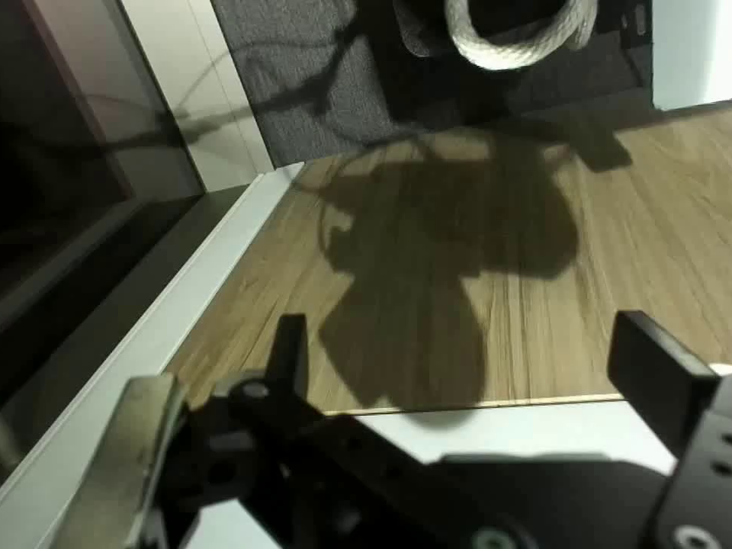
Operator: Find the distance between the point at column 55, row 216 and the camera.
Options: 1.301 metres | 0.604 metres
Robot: 1.301 metres
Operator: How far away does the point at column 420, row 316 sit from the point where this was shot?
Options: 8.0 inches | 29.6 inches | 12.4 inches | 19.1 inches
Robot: 29.6 inches
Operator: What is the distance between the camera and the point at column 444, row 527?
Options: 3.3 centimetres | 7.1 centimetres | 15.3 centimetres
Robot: 7.1 centimetres
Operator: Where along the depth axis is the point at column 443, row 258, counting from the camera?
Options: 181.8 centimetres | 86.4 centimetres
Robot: 86.4 centimetres
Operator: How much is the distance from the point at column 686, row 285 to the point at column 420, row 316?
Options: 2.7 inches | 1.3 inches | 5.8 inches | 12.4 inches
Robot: 12.4 inches
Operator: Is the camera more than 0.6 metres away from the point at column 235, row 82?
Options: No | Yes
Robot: Yes
